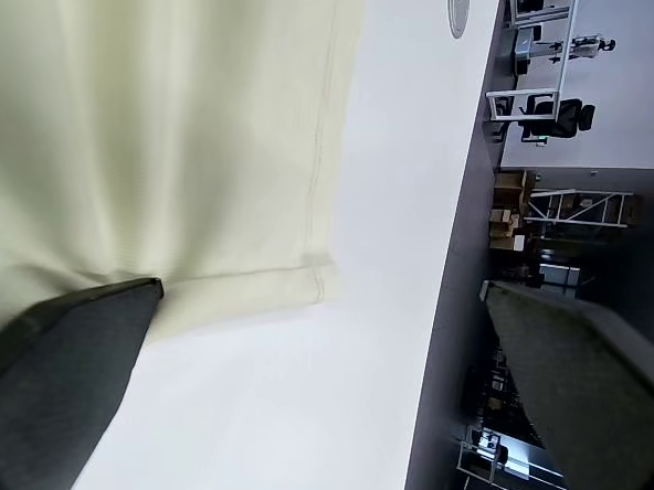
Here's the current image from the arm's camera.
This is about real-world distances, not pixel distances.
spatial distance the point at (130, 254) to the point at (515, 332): 10 cm
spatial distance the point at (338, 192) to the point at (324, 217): 2 cm
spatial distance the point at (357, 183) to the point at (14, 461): 17 cm
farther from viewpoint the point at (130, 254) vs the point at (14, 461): the point at (130, 254)
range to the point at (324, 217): 17 cm
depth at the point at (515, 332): 8 cm
